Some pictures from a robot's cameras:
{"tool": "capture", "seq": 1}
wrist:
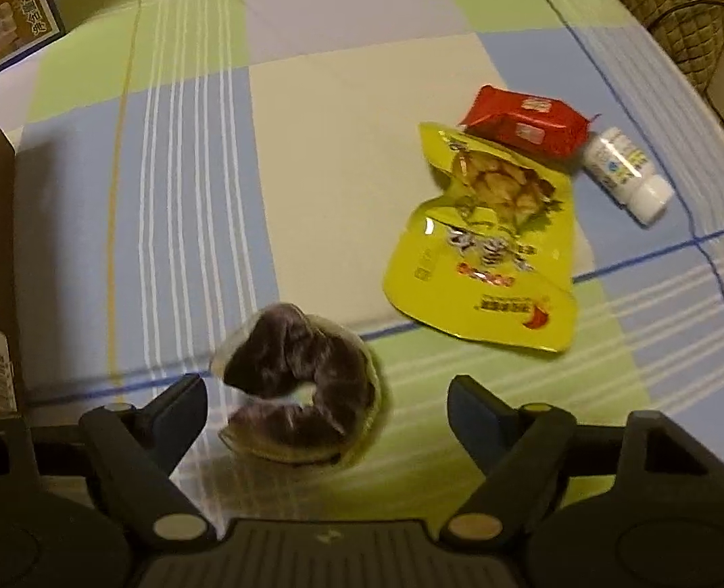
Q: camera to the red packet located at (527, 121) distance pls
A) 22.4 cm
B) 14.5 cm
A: A
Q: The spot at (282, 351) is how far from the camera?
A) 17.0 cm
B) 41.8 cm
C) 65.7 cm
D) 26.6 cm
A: A
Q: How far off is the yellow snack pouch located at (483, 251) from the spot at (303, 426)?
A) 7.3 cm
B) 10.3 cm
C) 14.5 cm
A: B
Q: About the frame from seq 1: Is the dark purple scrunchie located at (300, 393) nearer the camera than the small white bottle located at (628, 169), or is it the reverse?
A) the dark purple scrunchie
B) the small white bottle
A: A
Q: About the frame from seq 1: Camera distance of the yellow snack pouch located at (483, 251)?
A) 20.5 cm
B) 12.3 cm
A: A
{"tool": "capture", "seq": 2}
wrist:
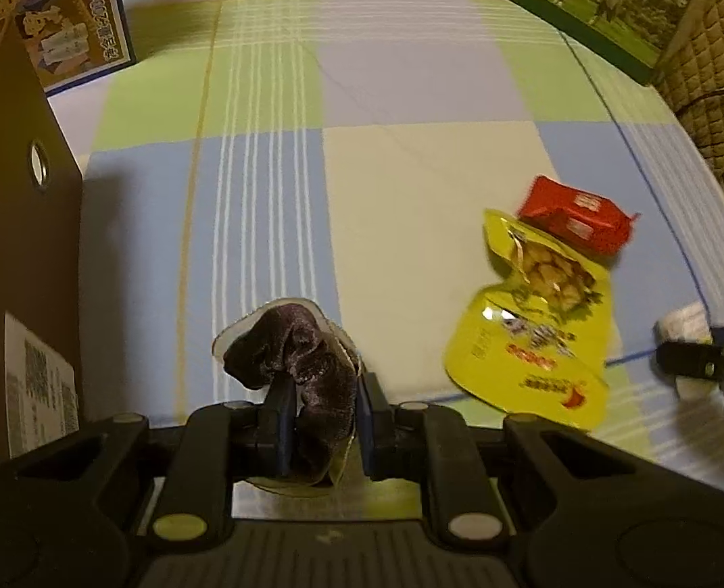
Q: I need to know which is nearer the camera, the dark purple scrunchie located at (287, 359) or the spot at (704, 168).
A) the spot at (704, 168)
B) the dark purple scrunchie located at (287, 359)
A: B
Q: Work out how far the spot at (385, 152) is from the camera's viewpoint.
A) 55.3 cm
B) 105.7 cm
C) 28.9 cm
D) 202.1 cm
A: C
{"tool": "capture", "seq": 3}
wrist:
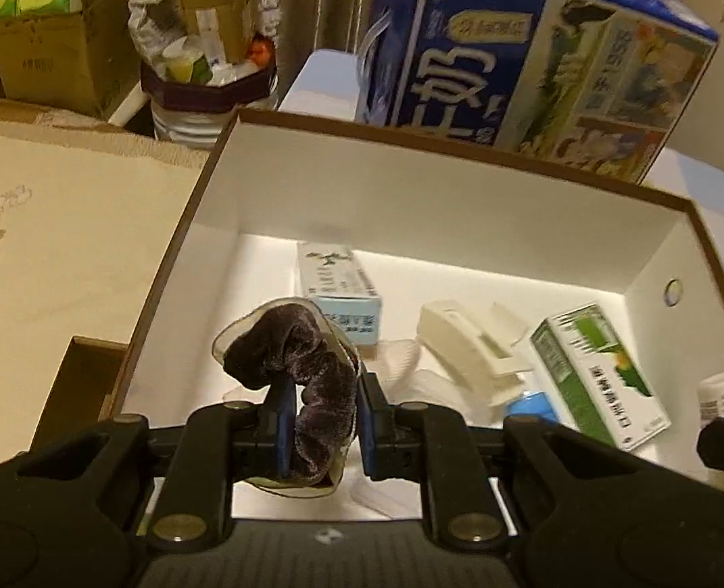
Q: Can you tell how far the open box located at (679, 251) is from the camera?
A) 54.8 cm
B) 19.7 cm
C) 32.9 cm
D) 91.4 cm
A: C
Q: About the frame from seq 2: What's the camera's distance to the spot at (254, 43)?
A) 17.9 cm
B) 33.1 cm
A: B
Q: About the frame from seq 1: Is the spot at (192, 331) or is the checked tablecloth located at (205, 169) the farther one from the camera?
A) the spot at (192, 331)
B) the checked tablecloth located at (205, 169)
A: B
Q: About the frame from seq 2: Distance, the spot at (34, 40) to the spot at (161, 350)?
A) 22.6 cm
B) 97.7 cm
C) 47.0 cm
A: A
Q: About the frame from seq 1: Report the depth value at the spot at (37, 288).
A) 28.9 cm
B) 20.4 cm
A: B
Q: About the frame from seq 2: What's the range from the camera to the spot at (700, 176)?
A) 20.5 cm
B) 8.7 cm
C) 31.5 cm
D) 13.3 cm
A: C
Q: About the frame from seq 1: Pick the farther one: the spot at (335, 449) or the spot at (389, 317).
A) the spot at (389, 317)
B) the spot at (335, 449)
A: A
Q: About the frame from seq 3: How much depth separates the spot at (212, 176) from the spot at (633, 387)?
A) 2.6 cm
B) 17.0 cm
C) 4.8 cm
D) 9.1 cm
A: C
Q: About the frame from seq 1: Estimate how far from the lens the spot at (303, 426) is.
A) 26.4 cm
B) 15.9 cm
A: B
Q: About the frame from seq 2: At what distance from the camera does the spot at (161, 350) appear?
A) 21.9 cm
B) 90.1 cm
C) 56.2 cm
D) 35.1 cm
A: A
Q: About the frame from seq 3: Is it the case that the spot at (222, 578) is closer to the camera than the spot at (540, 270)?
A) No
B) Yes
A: B
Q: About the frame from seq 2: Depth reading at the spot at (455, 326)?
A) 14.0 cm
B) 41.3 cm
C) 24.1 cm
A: C
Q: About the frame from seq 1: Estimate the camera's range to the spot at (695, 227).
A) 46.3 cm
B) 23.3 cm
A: B
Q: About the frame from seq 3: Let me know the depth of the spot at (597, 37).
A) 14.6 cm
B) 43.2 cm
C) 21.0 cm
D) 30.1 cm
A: D
